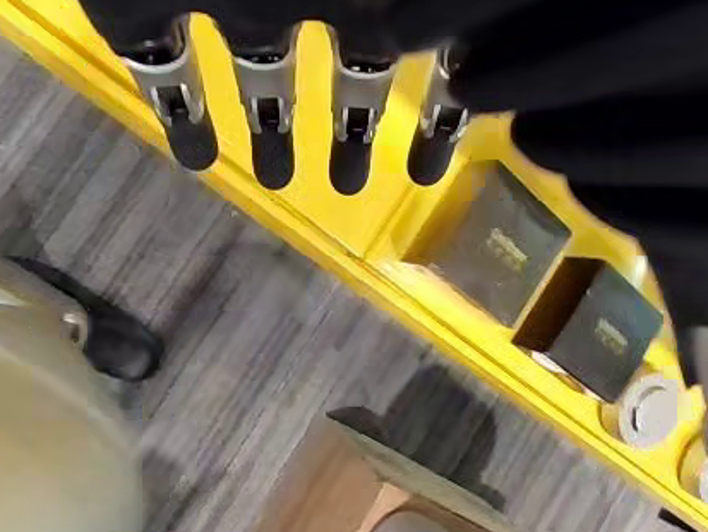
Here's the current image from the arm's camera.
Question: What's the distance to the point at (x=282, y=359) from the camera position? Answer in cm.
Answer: 66.5 centimeters.

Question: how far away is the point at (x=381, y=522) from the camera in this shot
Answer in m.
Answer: 0.490 meters.

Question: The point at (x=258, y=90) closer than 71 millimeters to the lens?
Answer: No.

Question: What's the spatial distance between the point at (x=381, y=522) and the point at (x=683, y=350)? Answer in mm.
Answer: 474 millimeters.

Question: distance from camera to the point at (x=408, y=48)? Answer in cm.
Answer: 7.0 centimeters.

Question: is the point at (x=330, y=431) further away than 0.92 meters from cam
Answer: No.

